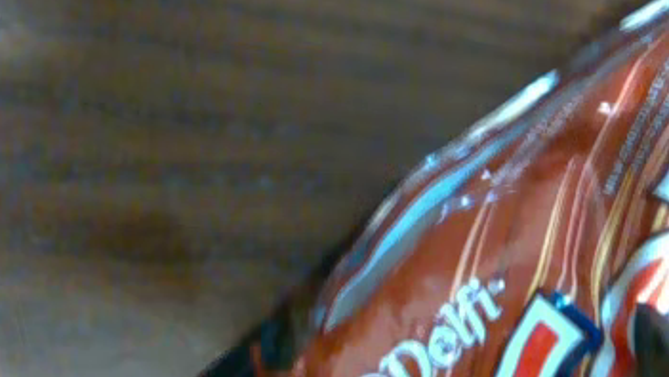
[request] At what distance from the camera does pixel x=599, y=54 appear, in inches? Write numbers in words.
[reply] four inches
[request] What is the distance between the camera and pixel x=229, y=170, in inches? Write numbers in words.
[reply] three inches
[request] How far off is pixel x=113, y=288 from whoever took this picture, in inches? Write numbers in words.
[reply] four inches
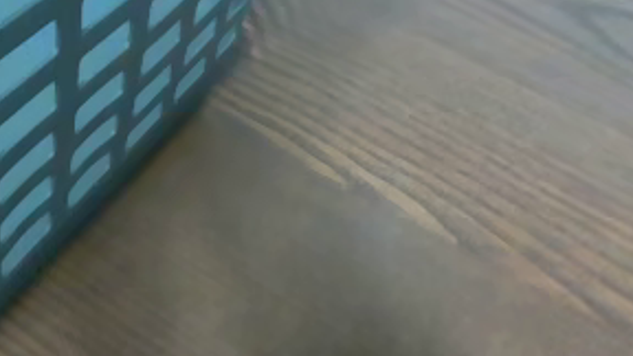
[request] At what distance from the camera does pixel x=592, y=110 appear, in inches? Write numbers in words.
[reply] eighteen inches
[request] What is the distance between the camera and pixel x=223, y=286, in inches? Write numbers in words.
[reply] twelve inches
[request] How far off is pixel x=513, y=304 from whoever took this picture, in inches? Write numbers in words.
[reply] thirteen inches
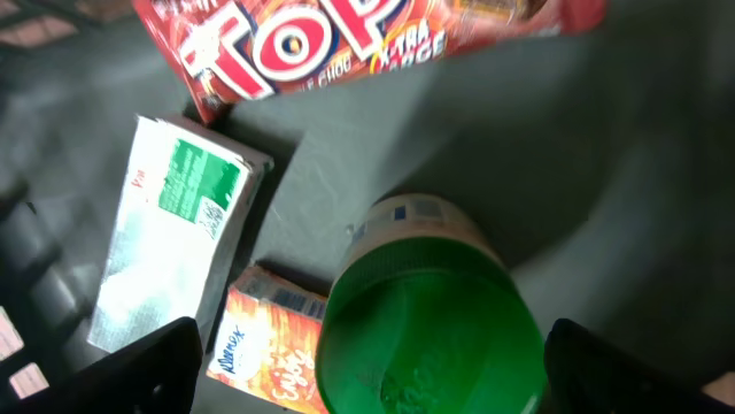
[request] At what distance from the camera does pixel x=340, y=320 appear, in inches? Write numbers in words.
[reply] four inches
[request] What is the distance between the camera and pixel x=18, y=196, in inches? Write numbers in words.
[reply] seven inches
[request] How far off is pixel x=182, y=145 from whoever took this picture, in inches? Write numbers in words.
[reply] six inches
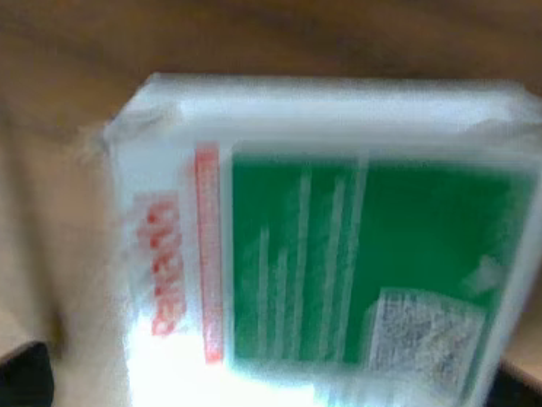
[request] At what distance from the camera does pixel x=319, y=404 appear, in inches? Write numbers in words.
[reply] three inches
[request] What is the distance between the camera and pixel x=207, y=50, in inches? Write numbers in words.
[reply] three inches
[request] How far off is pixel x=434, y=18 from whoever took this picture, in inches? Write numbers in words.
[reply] three inches
